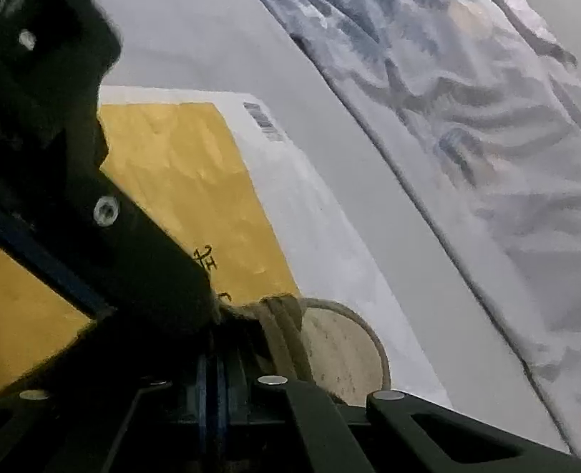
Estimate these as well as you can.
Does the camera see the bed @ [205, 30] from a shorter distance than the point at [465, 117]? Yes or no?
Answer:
yes
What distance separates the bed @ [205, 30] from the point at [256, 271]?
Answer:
about 24.9 cm
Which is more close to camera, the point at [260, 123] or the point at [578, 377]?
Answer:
the point at [260, 123]
